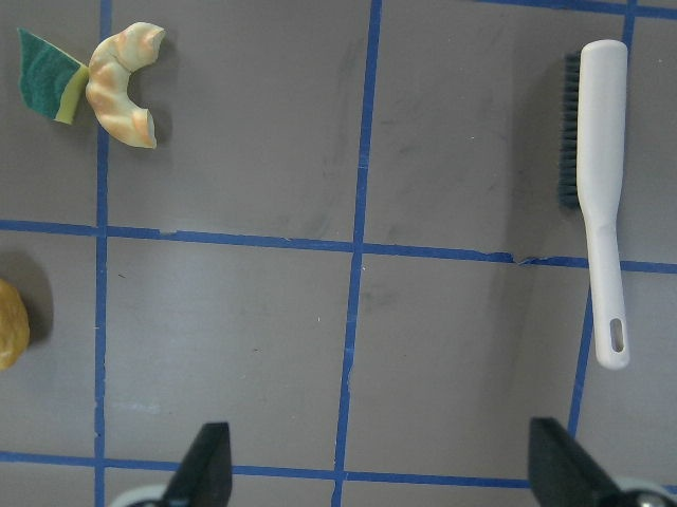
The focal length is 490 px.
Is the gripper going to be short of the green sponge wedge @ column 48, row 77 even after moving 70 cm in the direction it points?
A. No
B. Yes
A
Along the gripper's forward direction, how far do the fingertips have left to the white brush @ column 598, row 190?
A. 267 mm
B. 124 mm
A
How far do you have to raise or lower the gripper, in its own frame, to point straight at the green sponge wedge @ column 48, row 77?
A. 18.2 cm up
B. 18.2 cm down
A
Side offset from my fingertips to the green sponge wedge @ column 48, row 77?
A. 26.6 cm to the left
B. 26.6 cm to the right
A
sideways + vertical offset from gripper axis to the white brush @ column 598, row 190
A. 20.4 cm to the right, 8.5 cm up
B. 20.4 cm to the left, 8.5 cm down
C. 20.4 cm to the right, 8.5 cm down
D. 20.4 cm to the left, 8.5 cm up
A
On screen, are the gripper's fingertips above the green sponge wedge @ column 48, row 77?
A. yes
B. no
B
